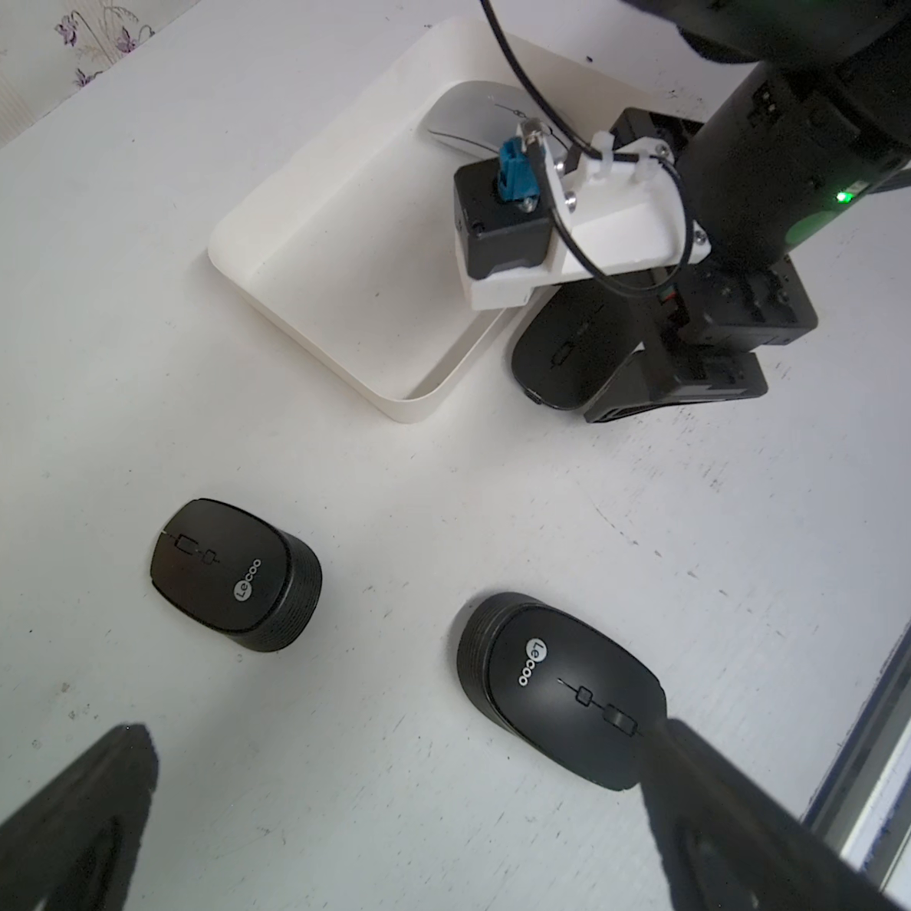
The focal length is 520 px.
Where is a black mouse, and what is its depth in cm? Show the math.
Pixel: (548, 675)
Edge pixels: (526, 740), (598, 631)
Span in the image = √((598 − 526)² + (740 − 631)²) = 131 px
Actual span ≈ 5.7 cm
Distance = focal length × actual span ÷ span in the image = 520 × 5.7 ÷ 131 = 22.6 cm
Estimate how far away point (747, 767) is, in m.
0.240
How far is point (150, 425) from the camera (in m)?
0.335
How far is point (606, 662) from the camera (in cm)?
23.6
